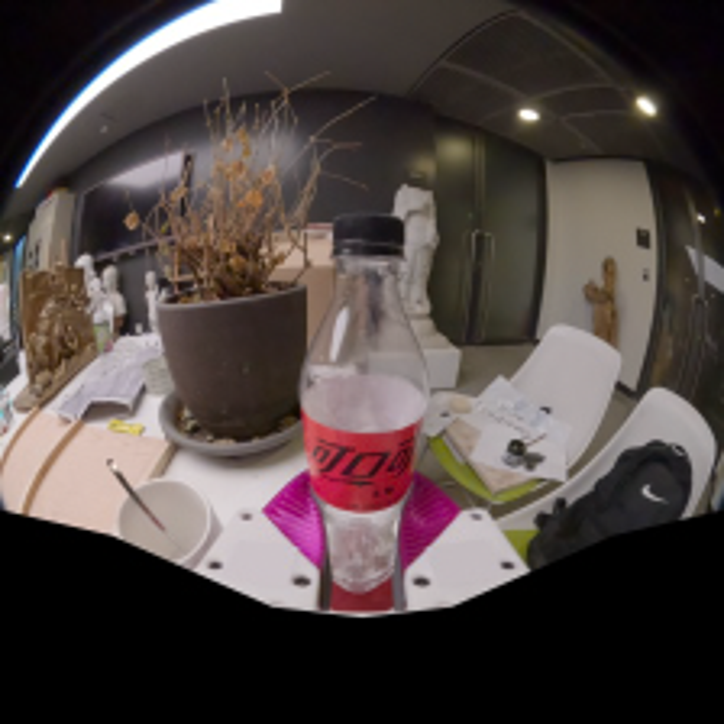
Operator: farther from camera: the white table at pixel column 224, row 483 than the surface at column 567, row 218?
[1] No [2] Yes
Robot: [1] No
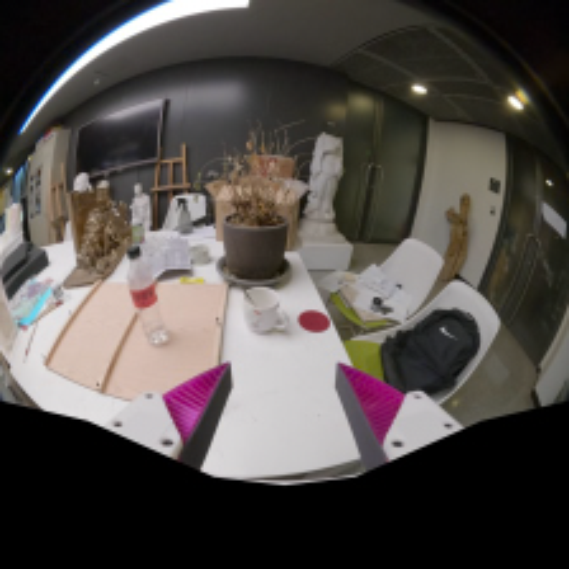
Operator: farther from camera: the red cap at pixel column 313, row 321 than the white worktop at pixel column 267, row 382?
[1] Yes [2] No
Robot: [1] Yes
